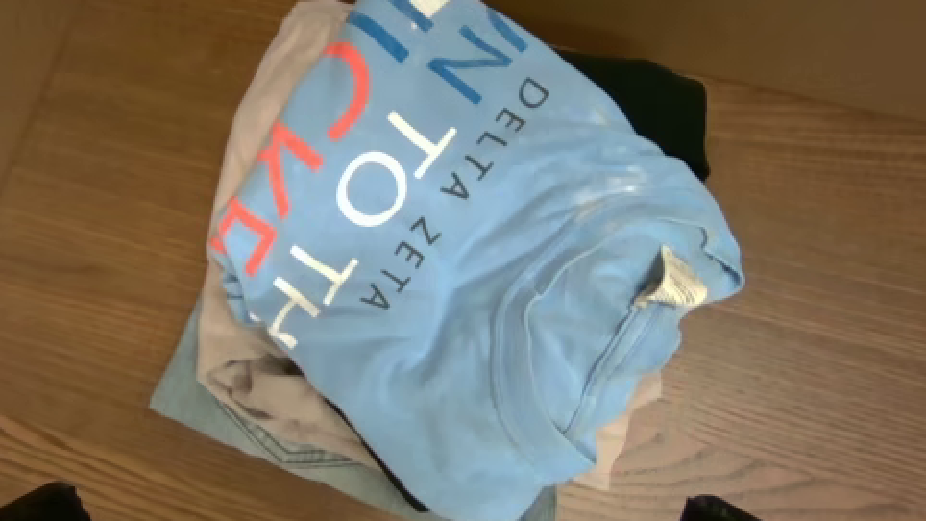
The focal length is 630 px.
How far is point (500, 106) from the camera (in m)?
0.313
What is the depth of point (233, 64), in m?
0.485
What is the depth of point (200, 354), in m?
0.384
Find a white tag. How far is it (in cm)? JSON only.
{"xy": [677, 289], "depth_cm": 28.5}
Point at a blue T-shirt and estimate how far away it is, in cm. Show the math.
Pixel: (471, 247)
Opposite edges: (286, 108), (629, 393)
Size in the image = √((629 - 286)² + (393 - 108)²) = 446 px
Real size ≈ 21.7 cm
Distance from the camera = focal length × real size / size in the image = 630 × 21.7 / 446 = 30.7 cm
